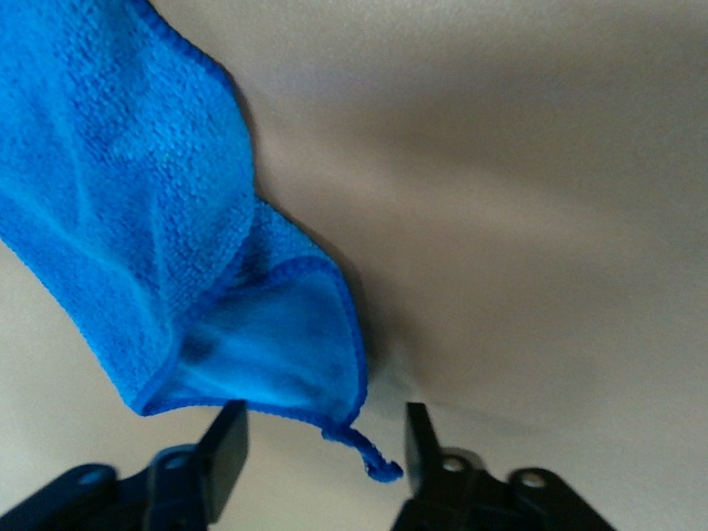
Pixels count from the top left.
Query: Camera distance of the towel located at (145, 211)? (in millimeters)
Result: 124 mm, roughly.
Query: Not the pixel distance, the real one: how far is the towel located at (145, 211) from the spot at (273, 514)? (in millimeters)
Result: My estimate is 190 mm.
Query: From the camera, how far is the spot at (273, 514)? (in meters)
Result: Estimated at 0.235 m.
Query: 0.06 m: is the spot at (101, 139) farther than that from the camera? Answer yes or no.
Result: yes
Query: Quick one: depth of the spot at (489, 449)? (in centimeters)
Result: The spot at (489, 449) sits about 15.9 cm away.
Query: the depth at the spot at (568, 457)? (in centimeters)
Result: 14.9 cm from the camera.
